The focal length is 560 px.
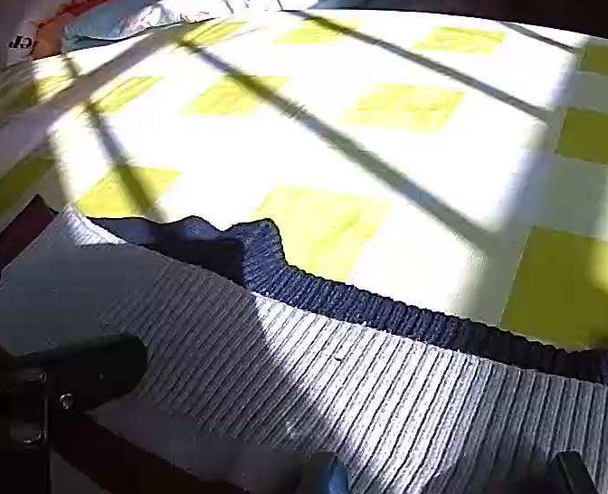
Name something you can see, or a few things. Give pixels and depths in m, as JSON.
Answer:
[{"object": "sweater", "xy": [550, 437], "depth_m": 0.120}]

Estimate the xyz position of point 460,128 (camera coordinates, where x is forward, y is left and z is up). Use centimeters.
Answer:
(27.1, -7.7, 6.1)

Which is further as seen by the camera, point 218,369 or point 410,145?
point 410,145

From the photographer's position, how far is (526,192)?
0.223 m

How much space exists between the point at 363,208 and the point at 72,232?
0.130 metres

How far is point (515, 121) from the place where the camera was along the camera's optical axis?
268mm

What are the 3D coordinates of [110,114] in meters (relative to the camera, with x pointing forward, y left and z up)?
(0.379, 0.142, 0.096)

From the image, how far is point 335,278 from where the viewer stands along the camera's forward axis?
0.670 feet

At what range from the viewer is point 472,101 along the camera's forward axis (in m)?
0.292

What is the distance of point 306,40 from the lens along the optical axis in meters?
0.407

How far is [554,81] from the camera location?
0.299 metres

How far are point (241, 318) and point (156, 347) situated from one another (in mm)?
29

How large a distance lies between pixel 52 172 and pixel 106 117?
2.57 inches

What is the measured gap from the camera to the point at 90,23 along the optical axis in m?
1.035

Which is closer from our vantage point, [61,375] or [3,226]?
[61,375]

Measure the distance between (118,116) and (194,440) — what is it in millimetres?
288

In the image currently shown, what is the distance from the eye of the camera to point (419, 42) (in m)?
0.371

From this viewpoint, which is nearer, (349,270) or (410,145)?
(349,270)
